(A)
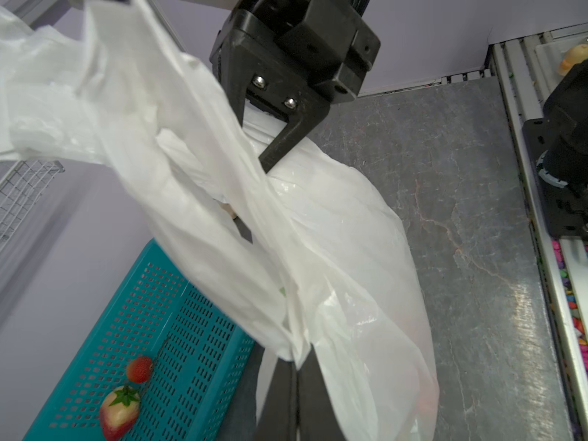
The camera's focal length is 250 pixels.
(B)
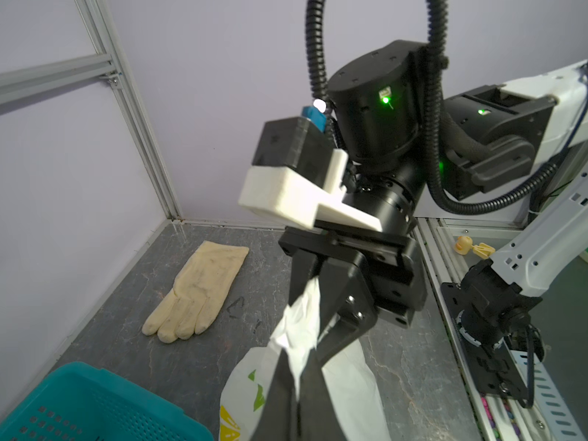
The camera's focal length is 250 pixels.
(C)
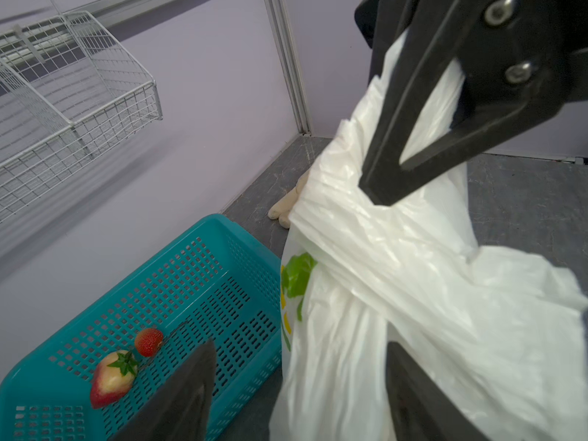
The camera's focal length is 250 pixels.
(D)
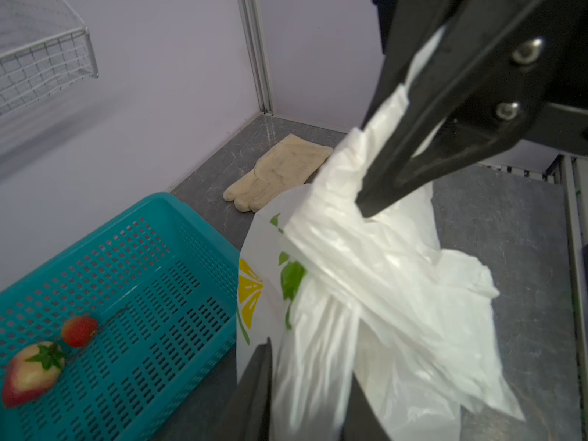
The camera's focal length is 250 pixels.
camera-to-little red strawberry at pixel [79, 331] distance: 34.6 centimeters
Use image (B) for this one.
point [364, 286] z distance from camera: 16.2 centimeters
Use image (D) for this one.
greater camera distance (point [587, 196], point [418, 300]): point [587, 196]
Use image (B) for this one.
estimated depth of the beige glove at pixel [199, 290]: 54.4 centimeters
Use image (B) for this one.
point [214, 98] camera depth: 58.7 centimeters
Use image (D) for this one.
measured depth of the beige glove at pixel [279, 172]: 54.9 centimeters
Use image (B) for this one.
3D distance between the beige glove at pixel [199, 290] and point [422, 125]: 51.6 centimeters
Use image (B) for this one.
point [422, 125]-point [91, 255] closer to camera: point [422, 125]
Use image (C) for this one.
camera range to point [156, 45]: 45.2 centimeters
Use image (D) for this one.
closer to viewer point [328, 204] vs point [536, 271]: point [328, 204]
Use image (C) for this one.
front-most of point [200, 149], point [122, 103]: point [122, 103]
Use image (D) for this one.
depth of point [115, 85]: 43.9 centimeters
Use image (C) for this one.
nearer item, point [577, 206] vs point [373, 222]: point [373, 222]
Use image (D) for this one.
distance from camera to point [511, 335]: 31.9 centimeters
